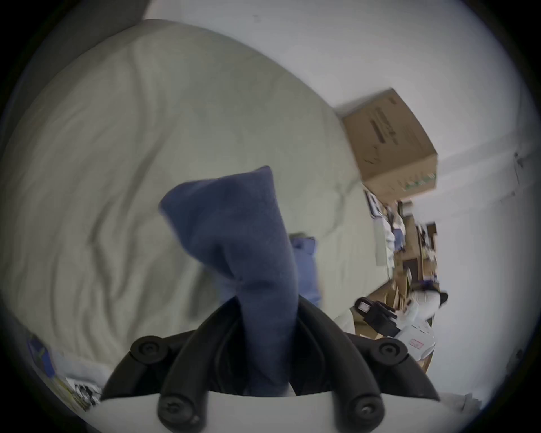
nearer the camera, pixel <282, 184> or pixel <131, 236> - pixel <131, 236>
pixel <326, 242> distance from viewpoint - 16.9 inches
more remote of pixel <354, 280> and pixel <184, 118> - pixel <354, 280>
depth of pixel <274, 134> - 15.8 inches
pixel <205, 132> z-depth - 10.8 inches
